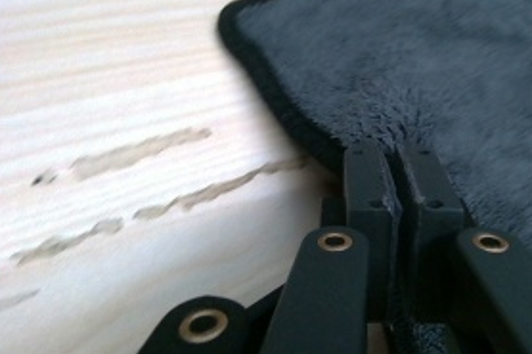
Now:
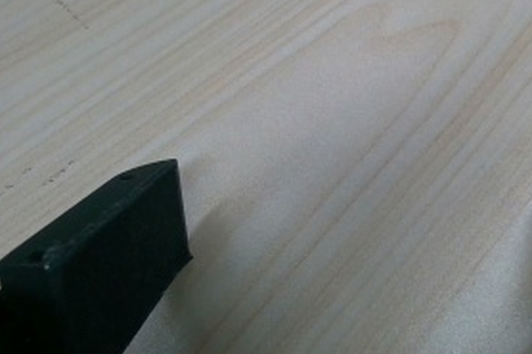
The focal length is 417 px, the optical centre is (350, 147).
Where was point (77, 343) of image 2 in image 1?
on the gripper
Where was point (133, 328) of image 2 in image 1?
on the gripper
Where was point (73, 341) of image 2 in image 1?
on the gripper
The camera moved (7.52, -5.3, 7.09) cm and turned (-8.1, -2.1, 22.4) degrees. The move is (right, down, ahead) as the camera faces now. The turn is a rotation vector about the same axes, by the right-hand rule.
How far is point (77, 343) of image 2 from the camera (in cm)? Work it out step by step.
Match in image 1: it moves with the camera, so can't triangulate
Depth by eye ≈ 5.8 cm
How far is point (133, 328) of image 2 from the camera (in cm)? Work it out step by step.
Match in image 1: it moves with the camera, so can't triangulate
Depth by eye ≈ 7.1 cm
